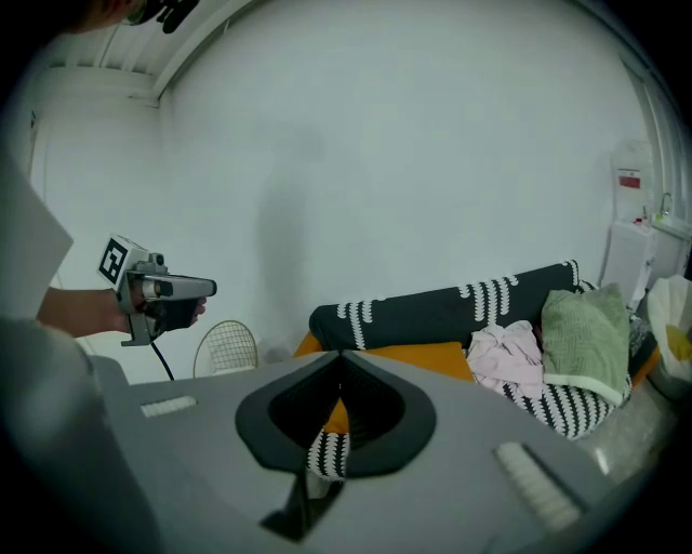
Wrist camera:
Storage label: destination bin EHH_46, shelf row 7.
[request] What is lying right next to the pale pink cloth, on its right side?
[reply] A light green cushion or folded fabric
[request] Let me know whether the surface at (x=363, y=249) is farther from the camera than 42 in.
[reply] No
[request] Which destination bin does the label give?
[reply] The label gives destination bin EHH_46.
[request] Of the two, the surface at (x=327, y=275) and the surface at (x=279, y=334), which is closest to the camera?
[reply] The surface at (x=327, y=275)
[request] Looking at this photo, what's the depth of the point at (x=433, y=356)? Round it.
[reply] 27 in
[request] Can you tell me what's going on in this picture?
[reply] A wide-angle gripper camera looks across a white-walled room with a sofa and fabrics on it, while a hand at the left holds a device with a black-and-white square marker.
